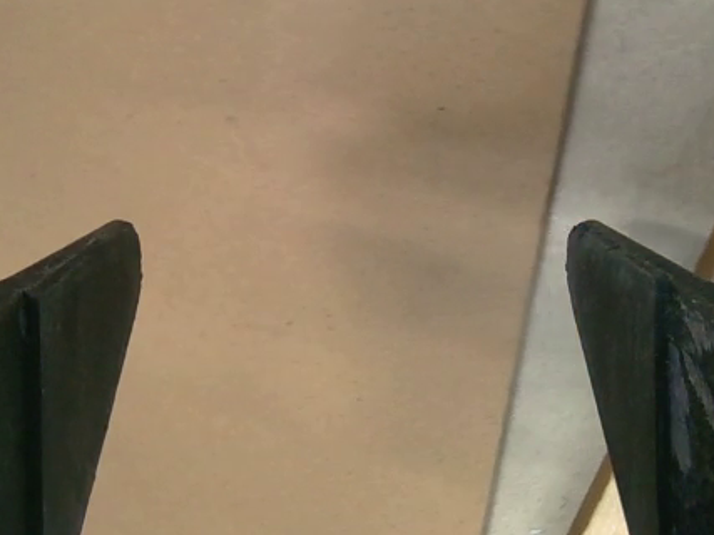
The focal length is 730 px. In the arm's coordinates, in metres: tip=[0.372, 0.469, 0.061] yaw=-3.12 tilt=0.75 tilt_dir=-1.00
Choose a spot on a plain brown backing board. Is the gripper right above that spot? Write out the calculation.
Plain brown backing board: at (193, 0)
Where the gripper would land: (424, 182)
Offset right in the picture ~ -0.066 m
Offset up in the picture ~ 0.043 m
Picture right, in the arm's axes = (cos(yaw), sin(yaw)) = (cos(-3.12), sin(-3.12)) = (-1.000, -0.022)
Picture up, in the arm's axes = (-sin(yaw), cos(yaw)) = (0.022, -1.000)
Move = offset right * picture right + offset up * picture up = -0.066 * (-1.000, -0.022) + 0.043 * (0.022, -1.000) = (0.067, -0.042) m
New position = tip + move = (0.372, 0.469) + (0.067, -0.042) = (0.439, 0.427) m
Distance to move = sqrt(0.067**2 + (-0.042)**2) = 0.079 m
Lined up (within 0.02 m)? 0.079 >= 0.02, so no
